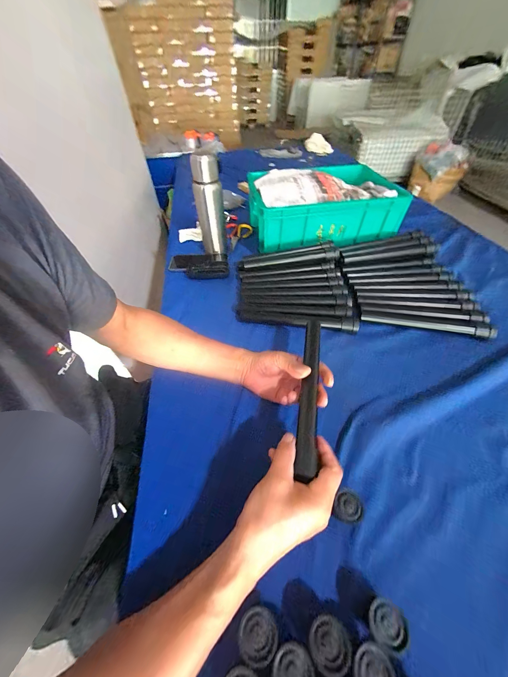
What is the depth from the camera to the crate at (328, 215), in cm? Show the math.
Edges: (249, 213), (412, 199)
Real size parallel to the image plane ~ 49.7 cm
Size in pixels = sqrt((412 - 249)**2 + (213 - 199)**2) = 164 px
Focal length ~ 240 px
Depth = focal length * real size / size in pixels = 240 * 49.7 / 164 = 72.7 cm
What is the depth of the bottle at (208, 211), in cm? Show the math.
Edges: (201, 148), (218, 260)
Real size parallel to the image plane ~ 30.7 cm
Size in pixels = sqrt((218 - 201)**2 + (260 - 148)**2) = 113 px
Depth = focal length * real size / size in pixels = 240 * 30.7 / 113 = 65.2 cm
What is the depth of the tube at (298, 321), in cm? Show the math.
Edges: (236, 315), (358, 326)
Real size parallel to the image plane ~ 26.2 cm
Size in pixels = sqrt((358 - 236)**2 + (326 - 315)**2) = 122 px
Depth = focal length * real size / size in pixels = 240 * 26.2 / 122 = 51.5 cm
